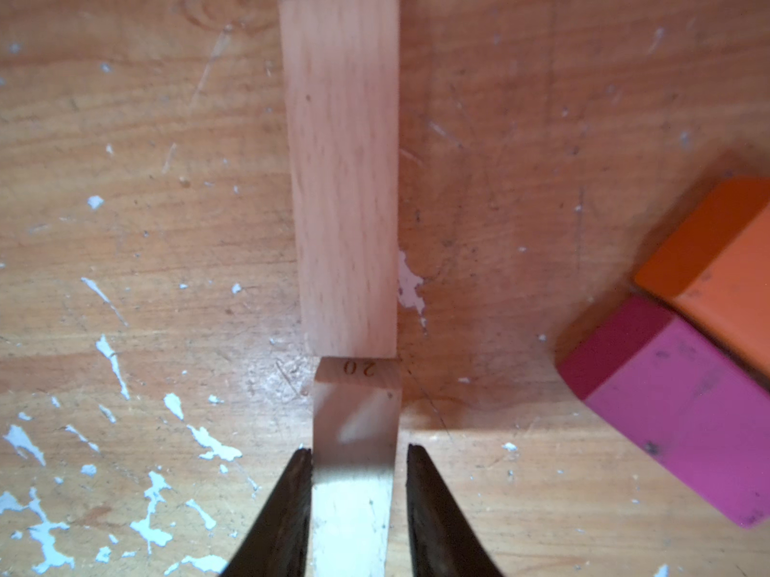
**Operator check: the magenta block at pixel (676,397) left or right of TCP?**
I'd say right.

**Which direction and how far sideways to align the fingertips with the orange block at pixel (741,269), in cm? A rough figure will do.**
Best guess: 8 centimeters to the right.

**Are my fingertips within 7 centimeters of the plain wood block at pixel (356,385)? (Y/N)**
Y

